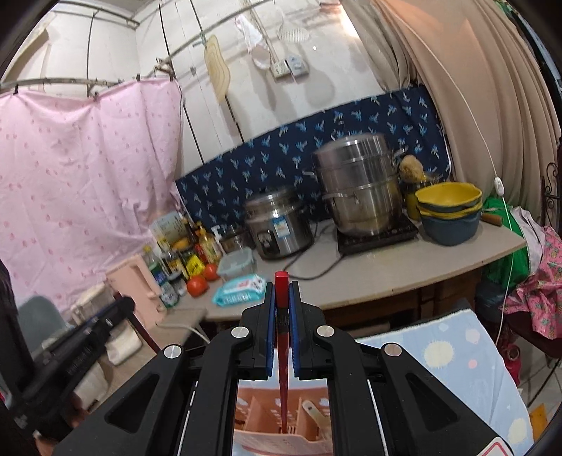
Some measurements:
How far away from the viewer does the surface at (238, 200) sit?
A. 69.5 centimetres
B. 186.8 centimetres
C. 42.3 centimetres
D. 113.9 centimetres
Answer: D
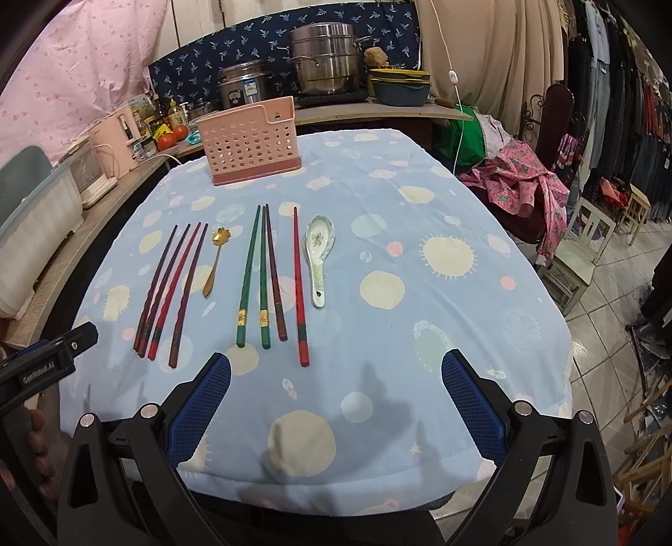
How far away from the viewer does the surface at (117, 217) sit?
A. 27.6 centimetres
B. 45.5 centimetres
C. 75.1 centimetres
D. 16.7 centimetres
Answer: B
